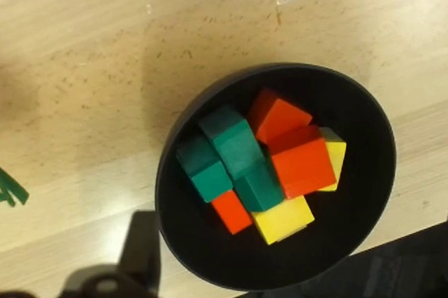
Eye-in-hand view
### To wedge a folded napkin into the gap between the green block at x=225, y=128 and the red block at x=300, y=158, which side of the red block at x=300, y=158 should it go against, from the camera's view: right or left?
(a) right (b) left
b

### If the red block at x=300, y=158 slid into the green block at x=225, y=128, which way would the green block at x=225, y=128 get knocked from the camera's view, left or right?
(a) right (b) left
b

